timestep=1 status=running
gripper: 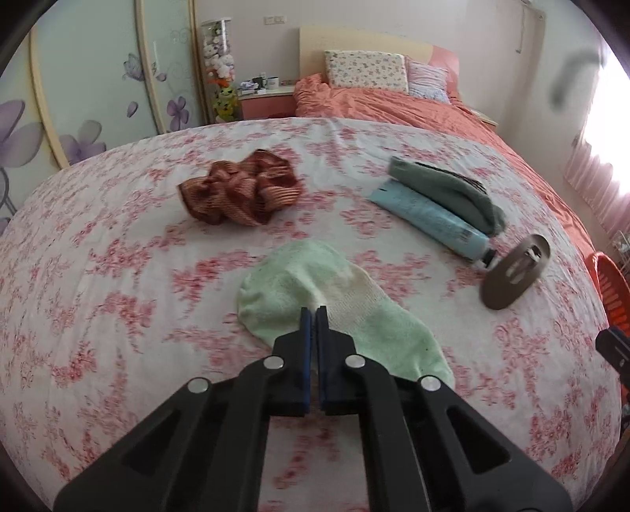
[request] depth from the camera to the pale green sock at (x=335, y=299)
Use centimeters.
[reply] 13.6 cm
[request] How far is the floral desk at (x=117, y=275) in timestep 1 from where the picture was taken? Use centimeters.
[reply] 14.6 cm
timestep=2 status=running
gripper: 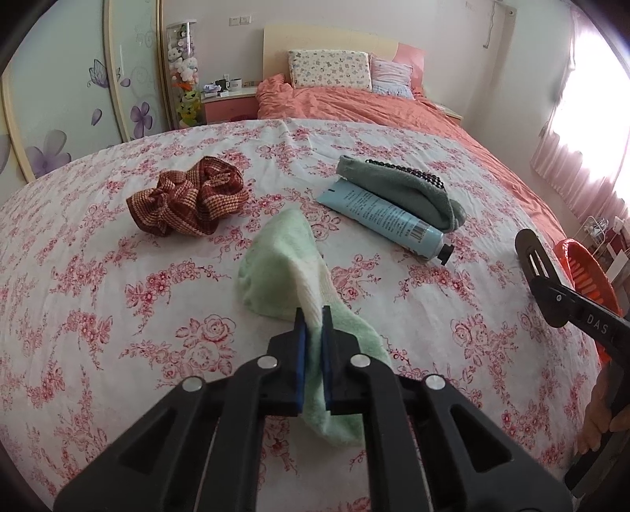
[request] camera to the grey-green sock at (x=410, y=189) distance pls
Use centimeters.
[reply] 18.4 cm
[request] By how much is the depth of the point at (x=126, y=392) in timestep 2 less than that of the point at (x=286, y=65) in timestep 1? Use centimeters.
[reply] 149.8 cm
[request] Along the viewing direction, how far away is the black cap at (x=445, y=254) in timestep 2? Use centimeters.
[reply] 15.7 cm
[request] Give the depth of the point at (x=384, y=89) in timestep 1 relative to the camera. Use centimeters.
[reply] 151.9 cm
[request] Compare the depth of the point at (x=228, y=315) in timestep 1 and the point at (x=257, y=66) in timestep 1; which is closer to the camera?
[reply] The point at (x=228, y=315) in timestep 1
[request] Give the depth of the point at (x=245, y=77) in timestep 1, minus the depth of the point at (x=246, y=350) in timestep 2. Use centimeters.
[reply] 149.9 cm
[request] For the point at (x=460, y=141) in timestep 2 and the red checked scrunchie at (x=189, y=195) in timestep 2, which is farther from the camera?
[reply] The point at (x=460, y=141) in timestep 2
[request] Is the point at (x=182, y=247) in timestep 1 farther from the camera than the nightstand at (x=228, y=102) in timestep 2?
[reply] No
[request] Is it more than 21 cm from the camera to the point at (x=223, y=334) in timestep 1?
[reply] No
